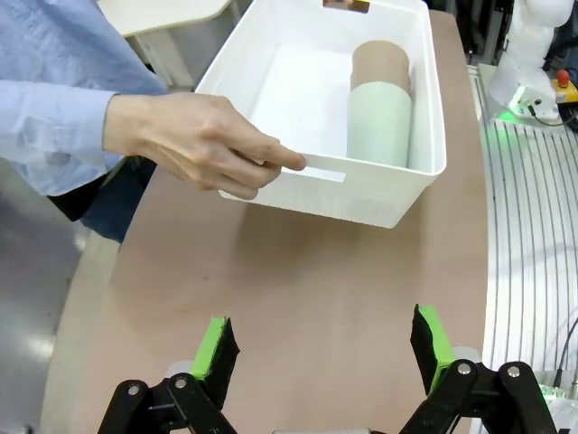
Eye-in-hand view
Q1. Estimate the camera's range to the spot at [441, 317]. Answer in m. Roughly is fine. Tell me briefly.
A1. Looks like 0.40m.

Q2. Estimate the camera's range to the spot at [362, 342]. Answer in m. Roughly is fine. Tell me briefly.
A2. Looks like 0.41m.

Q3. Estimate the camera's range to the spot at [369, 321]. Answer in m. Roughly is fine. Tell me briefly.
A3. Looks like 0.42m.

Q4. Estimate the camera's range to the spot at [291, 385]. Answer in m. Roughly is fine. Tell me briefly.
A4. Looks like 0.40m.

Q5. Estimate the camera's range to the spot at [461, 157]. Answer in m. Roughly is fine. Tell me briefly.
A5. Looks like 0.51m.

Q6. Estimate the camera's range to the spot at [60, 368]. Answer in m. Roughly is fine. Tell me briefly.
A6. Looks like 1.40m.

Q7. Tell me the distance between the spot at [461, 157] and the spot at [291, 385]. Answer in m. Roughly is fine. Tell me briefly.
A7. About 0.46m, straight-line.

Q8. Taking depth into account, what's the distance between the spot at [55, 249] and the spot at [441, 317]? Answer in m. Roughly is fine. Tell me briefly.
A8. Around 2.21m, point to point.

